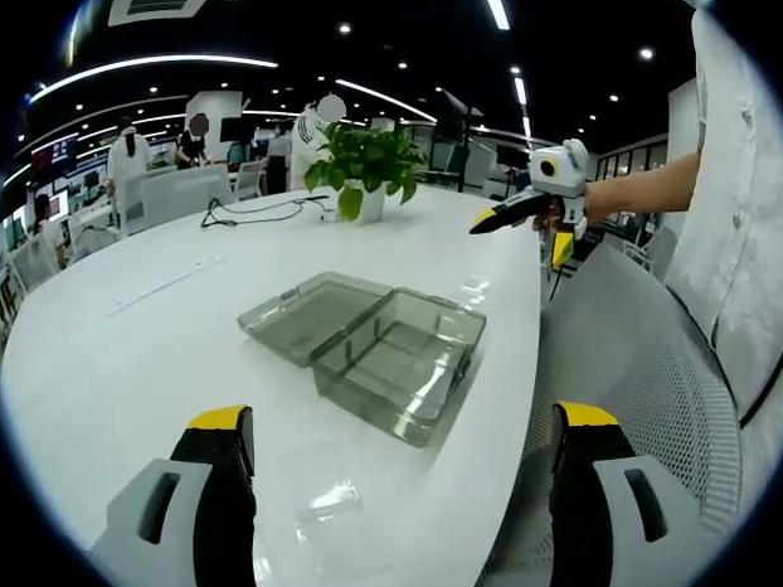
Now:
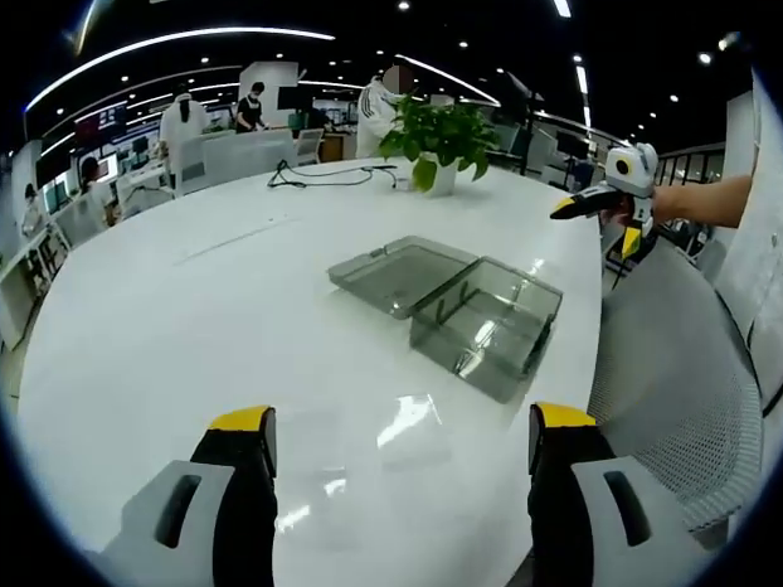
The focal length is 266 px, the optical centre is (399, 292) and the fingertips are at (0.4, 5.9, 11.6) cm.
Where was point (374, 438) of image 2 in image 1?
[284, 490]
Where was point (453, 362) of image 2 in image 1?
[359, 408]
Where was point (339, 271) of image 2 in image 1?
[249, 318]
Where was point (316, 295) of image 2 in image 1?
[229, 344]
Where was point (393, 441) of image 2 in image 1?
[303, 493]
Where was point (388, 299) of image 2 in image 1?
[292, 347]
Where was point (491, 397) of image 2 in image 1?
[406, 441]
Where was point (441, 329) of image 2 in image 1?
[350, 372]
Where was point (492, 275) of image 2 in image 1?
[409, 306]
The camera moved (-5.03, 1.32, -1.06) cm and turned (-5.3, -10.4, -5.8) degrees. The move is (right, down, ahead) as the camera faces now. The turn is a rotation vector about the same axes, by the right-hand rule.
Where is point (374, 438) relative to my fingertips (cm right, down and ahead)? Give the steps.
Match in image 1: (284, 490)
Lens distortion: too large to triangulate
Depth ≈ 17.5 cm
Right of the camera ≈ -1.9 cm
Down from the camera ≈ 10.9 cm
Offset = (right, down, depth) - fingertips = (-1.9, 10.9, 17.5) - (0.4, 5.9, 11.6) = (-2.3, 5.0, 5.9) cm
If I closed now, would that point be between the fingertips? no
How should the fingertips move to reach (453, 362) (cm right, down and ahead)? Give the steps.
Match in image 1: (359, 408)
Lens distortion: too large to triangulate
Depth ≈ 22.1 cm
Right of the camera ≈ 4.6 cm
Down from the camera ≈ 6.0 cm
Offset = (right, down, depth) - fingertips = (4.6, 6.0, 22.1) - (0.4, 5.9, 11.6) = (4.2, 0.1, 10.5) cm
If I closed now, would that point be between the fingertips? no
